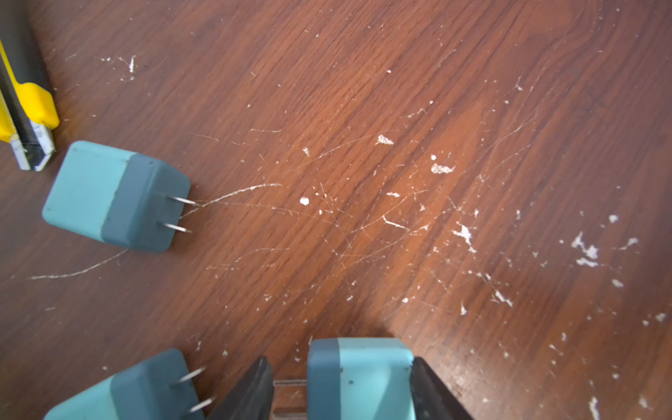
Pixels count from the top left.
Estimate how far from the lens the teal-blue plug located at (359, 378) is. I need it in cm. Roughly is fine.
9 cm
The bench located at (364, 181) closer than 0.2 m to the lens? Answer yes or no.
yes
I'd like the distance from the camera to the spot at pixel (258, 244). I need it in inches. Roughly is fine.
5 in
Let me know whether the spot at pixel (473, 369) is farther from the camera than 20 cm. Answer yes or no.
no
